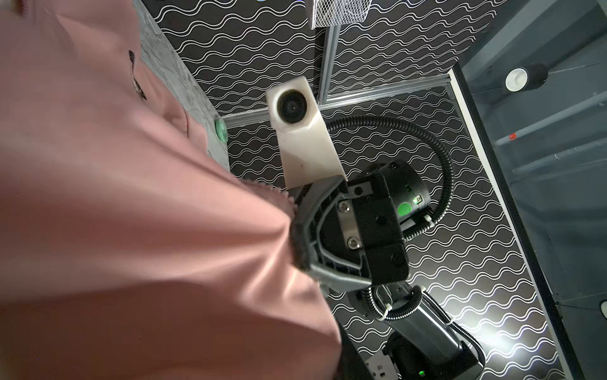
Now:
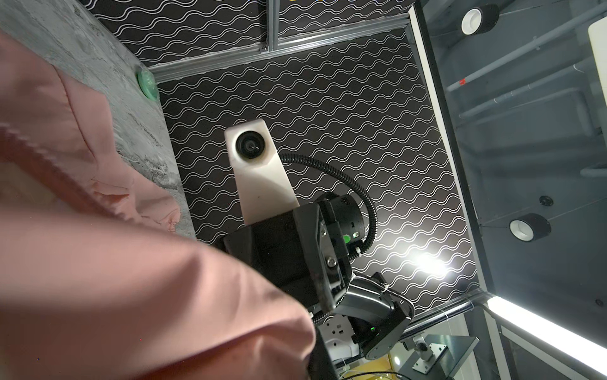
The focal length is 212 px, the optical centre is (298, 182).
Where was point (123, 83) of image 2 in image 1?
[207, 127]
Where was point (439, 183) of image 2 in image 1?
[495, 237]
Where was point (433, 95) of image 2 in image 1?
[480, 147]
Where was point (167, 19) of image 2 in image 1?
[243, 81]
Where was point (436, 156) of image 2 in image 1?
[489, 208]
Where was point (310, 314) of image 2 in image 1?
moved
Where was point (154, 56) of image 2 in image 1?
[227, 109]
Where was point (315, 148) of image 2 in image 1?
hidden
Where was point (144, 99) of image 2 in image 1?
[217, 140]
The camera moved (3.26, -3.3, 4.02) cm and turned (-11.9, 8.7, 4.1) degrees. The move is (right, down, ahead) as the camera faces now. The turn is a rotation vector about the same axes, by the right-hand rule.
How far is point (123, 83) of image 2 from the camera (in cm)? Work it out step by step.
Match in image 1: (207, 127)
Lens distortion: small
Without the rotation = (207, 127) rotated by (11.9, -8.7, -4.1) degrees = (150, 78)
Shift in x = 150 - 123 = 27 px
Pixels from centre = 150 - 298 = -148 px
Depth = (focal length × move right - pixels from centre × move ahead) / shift = (212 × 3.26 - (-148) × 4.02) / 27 = (691.12 - (-594.96)) / 27 = 1286.08 / 27 = 47.6 cm
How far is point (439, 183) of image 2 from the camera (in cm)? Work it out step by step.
Match in image 1: (495, 237)
Lens distortion: small
Without the rotation = (495, 237) rotated by (11.9, -8.7, -4.1) degrees = (440, 177)
Shift in y = 177 - 183 = -6 px, too small to triangulate
Estimated depth ≈ 79.4 cm
